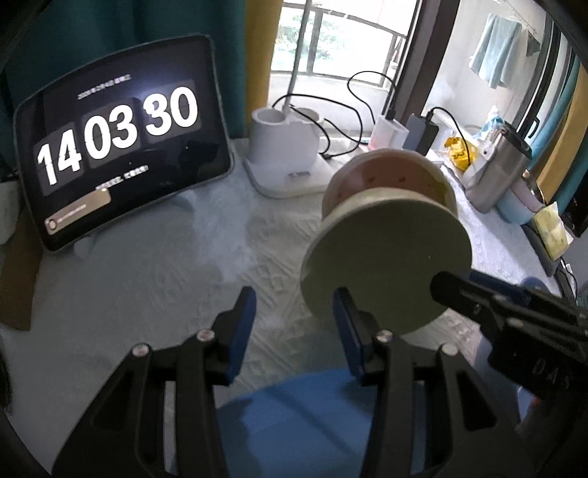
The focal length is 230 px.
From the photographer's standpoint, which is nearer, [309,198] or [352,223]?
[352,223]

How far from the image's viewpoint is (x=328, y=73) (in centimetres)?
153.9

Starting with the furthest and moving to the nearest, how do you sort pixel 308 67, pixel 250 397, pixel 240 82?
pixel 308 67 > pixel 240 82 > pixel 250 397

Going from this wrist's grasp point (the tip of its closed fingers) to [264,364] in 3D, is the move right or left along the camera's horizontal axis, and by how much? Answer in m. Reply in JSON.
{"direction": "left", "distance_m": 0.019}

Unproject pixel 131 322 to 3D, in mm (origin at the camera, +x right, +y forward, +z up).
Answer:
(-130, 137, -68)

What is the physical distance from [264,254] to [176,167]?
5.03 inches

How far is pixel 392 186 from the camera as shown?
15.9 cm

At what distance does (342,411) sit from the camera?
0.11 m

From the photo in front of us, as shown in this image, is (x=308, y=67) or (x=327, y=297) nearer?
(x=327, y=297)

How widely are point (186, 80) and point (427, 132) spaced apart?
1.098 feet

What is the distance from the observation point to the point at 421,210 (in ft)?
0.34

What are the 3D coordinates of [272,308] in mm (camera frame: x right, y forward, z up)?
(-15, 170, -56)

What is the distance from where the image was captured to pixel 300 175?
10.22 inches

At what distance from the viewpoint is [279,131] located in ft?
0.74

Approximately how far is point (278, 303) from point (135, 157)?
19.3cm

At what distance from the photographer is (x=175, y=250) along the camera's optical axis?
184 mm

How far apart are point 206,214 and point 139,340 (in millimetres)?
136

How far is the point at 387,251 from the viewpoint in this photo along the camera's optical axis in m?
0.12

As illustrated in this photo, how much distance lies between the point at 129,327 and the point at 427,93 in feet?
2.08

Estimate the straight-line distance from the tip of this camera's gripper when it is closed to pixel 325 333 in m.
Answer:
0.06

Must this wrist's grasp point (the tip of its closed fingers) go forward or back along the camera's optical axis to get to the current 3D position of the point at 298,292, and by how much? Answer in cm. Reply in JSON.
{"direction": "forward", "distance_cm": 5.2}

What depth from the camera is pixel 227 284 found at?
176mm

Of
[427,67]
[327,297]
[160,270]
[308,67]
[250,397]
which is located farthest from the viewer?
[308,67]

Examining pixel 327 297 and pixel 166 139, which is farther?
pixel 166 139

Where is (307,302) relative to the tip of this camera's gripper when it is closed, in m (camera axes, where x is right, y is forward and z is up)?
(0.010, 0.015, -0.008)

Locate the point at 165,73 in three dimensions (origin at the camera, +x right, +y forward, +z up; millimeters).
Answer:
(-127, 154, 164)

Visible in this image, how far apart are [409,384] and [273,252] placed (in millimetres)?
162
